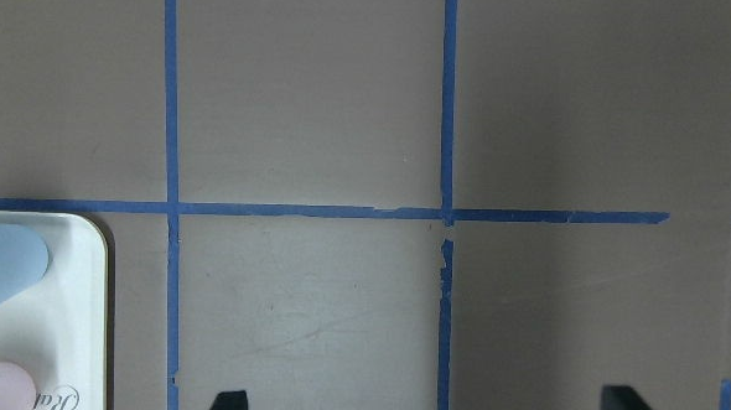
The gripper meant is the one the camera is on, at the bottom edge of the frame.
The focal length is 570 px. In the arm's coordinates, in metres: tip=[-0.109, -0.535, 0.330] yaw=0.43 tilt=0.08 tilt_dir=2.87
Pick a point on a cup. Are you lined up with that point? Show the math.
Cup: pixel (10, 250)
Going straight down, the gripper lands at: (413, 238)
Gap right in the picture ≈ -0.323 m
Gap up in the picture ≈ -0.003 m
Picture right, in the arm's axes = (cos(yaw), sin(yaw)) = (cos(0.43), sin(0.43)) = (0.909, 0.417)
Picture up, in the arm's axes = (-sin(yaw), cos(yaw)) = (-0.417, 0.909)
Move = gap right * picture right + gap up * picture up = -0.323 * (0.909, 0.417) + (-0.003) * (-0.417, 0.909) = (-0.292, -0.137) m
New position = tip + move = (-0.109, -0.535) + (-0.292, -0.137) = (-0.401, -0.672) m
Distance to move = sqrt((-0.292)^2 + (-0.137)^2) = 0.323 m
Lined up (within 0.02 m)? 0.323 >= 0.02, so no
